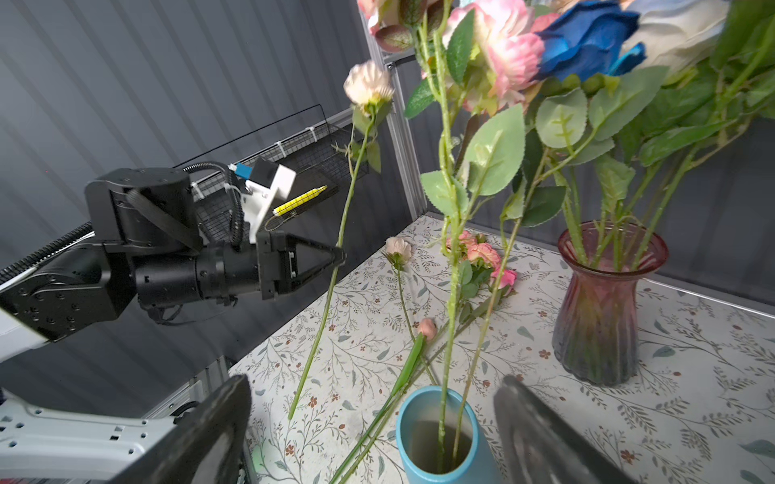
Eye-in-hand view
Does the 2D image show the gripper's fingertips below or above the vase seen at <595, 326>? Below.
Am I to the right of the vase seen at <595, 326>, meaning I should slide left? No.
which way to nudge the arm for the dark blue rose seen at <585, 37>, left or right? Right.
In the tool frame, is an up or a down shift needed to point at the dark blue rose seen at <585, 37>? Up.
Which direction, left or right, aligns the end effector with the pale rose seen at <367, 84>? Left.
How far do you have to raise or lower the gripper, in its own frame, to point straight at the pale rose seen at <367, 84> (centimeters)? Up by 9.6 cm.
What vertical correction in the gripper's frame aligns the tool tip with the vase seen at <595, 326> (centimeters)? Down by 16.2 cm.
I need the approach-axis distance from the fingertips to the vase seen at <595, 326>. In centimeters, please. Approx. 20.2 cm.
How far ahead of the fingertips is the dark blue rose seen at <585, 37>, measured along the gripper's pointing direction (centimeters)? Approx. 13.8 cm.
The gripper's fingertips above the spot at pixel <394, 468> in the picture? Yes.
